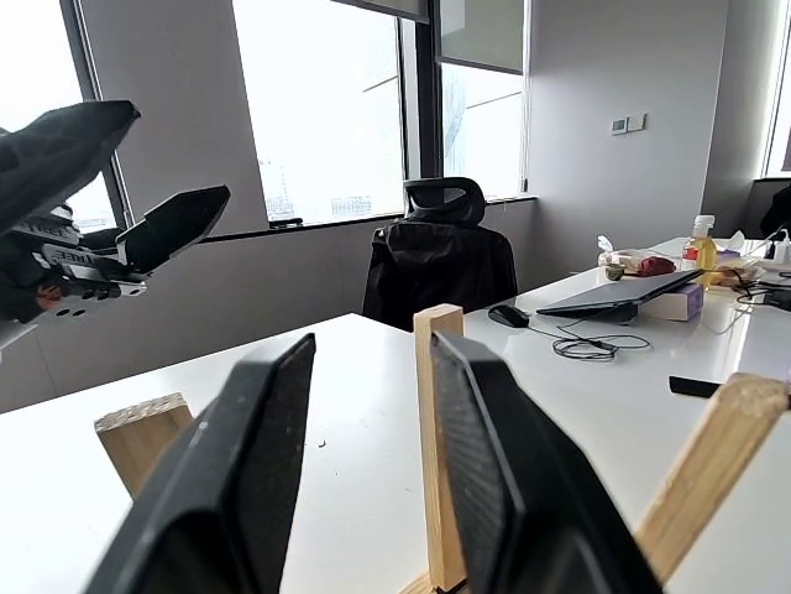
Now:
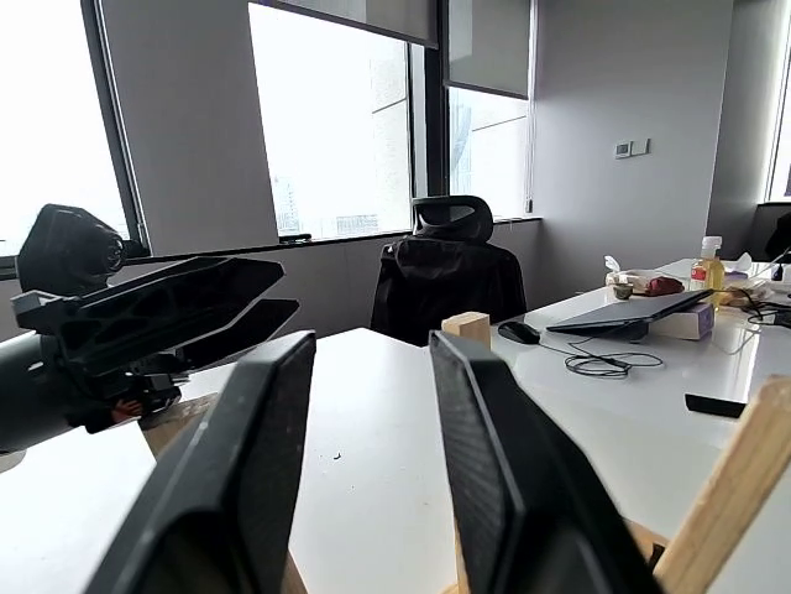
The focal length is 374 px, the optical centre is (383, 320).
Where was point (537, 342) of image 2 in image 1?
[526, 325]
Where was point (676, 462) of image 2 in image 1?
[657, 444]
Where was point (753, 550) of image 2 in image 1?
[729, 532]
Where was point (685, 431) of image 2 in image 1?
[667, 412]
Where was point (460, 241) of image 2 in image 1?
[451, 224]
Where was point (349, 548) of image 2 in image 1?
[330, 535]
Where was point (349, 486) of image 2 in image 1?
[333, 474]
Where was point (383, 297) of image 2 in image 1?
[374, 282]
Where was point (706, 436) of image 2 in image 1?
[687, 417]
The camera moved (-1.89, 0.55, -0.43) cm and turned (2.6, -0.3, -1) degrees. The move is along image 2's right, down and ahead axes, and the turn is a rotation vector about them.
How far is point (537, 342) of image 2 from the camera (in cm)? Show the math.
Match in image 1: (526, 325)
Lens distortion: small
Corrected for the turn = (526, 325) rotated by (-2.6, 0.3, 1) degrees = (528, 345)
Shift in x = 528 - 537 = -9 px, too small to triangulate
Depth ≈ 75.4 cm
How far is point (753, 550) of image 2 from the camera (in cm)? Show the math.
Match in image 1: (729, 532)
Lens distortion: too large to triangulate
Depth ≈ 29.9 cm
